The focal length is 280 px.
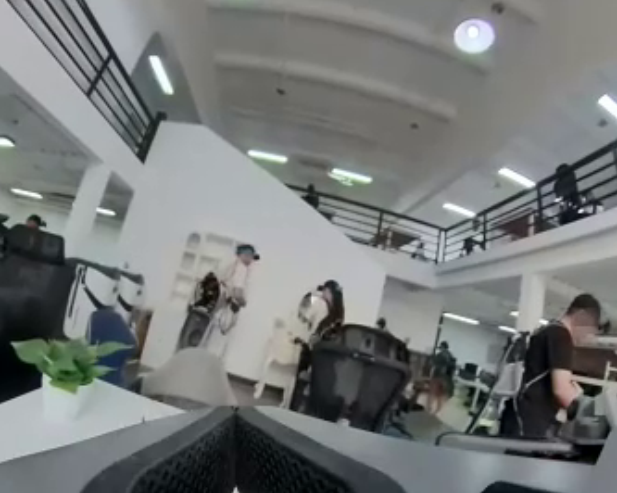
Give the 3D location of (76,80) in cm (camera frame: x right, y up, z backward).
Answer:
(-239.5, 195.6, -218.4)

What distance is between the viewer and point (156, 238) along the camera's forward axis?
11.423 feet

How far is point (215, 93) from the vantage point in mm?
6162

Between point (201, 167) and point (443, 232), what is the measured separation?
5159 millimetres

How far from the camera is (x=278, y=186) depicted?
13.545 ft

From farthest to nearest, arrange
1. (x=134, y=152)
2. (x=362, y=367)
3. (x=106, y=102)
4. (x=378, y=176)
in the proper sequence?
(x=378, y=176)
(x=134, y=152)
(x=106, y=102)
(x=362, y=367)

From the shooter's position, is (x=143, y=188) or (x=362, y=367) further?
(x=143, y=188)

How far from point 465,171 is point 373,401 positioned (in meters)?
6.953

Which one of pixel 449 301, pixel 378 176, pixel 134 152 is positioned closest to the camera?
pixel 134 152

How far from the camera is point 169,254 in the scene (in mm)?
3450

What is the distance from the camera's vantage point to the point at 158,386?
3.641 ft

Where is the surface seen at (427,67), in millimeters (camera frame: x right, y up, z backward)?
(2494, 3497, -5220)

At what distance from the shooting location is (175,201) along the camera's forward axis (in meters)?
3.705

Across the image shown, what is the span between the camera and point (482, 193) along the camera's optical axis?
7.394 metres

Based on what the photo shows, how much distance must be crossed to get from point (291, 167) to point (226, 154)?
4.490 meters

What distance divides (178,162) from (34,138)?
89.58 inches

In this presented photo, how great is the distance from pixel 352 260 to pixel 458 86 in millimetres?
4505

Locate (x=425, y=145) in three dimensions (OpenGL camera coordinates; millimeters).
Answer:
(2994, 2517, -7069)

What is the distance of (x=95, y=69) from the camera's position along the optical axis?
2.398 m

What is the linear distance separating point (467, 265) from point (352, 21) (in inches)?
187.20

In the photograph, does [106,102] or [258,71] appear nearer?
[106,102]

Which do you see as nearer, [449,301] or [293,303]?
[293,303]

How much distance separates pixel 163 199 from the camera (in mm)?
3681
